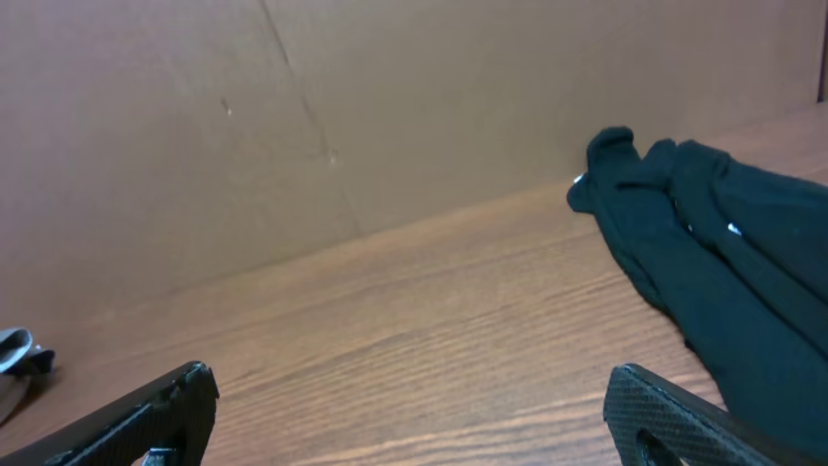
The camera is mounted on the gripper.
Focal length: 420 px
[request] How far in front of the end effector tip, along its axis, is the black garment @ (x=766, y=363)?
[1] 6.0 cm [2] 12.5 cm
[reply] 2
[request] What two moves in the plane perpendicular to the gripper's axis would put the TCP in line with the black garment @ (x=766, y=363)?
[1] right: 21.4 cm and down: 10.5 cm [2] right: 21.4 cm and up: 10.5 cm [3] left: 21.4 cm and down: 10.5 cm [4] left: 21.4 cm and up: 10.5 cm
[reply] 1
